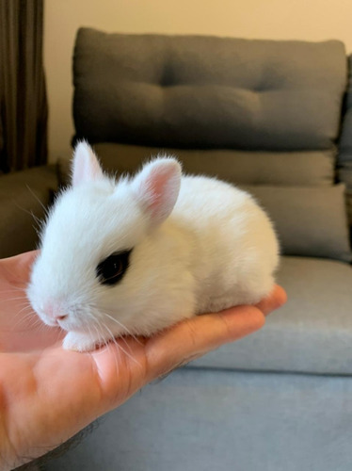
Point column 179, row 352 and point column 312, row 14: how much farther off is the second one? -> Just about 3.7 ft.
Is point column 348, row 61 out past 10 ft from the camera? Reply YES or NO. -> NO
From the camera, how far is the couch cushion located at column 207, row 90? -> About 5.4 ft.
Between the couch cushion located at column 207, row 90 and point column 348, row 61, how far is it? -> Straight line: 1.2 ft.
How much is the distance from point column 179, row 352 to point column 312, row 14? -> Looks like 4.6 ft.
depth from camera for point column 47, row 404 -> I'd estimate 2.5 ft.
